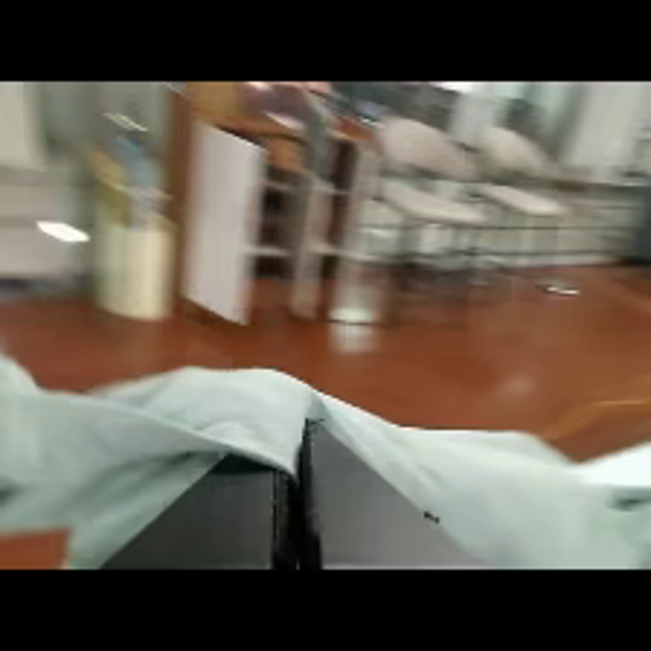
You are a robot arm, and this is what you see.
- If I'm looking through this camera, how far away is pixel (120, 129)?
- 2526 mm.
